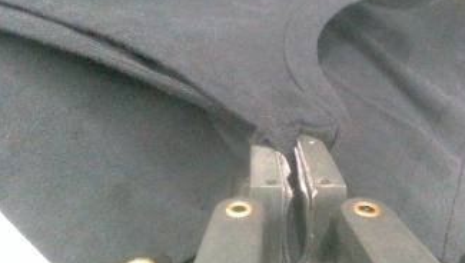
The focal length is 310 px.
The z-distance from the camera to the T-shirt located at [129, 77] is six inches.
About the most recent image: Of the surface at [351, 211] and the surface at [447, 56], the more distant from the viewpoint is the surface at [447, 56].
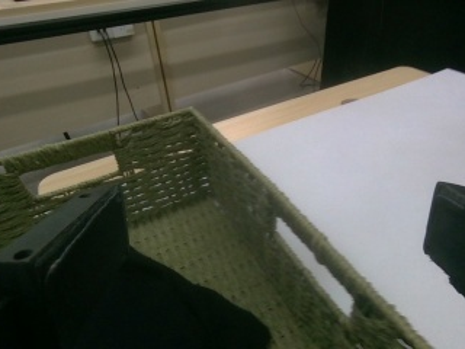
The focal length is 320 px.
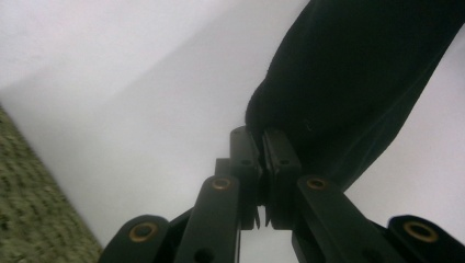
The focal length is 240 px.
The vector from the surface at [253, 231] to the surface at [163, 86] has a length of six inches.
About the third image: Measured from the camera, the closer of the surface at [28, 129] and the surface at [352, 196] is the surface at [28, 129].
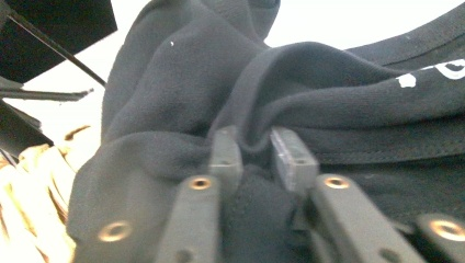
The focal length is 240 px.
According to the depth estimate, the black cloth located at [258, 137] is four inches from the camera.
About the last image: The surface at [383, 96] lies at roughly four inches from the camera.
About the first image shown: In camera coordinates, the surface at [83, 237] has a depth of four inches.
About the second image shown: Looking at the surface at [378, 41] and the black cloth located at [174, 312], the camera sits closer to the black cloth located at [174, 312].
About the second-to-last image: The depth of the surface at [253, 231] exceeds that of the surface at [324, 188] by six inches.
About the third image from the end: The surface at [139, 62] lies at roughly fifty-five inches from the camera.
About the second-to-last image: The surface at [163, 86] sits nine inches from the camera.
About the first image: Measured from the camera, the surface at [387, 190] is seven inches away.
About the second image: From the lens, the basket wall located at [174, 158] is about thirteen inches away.
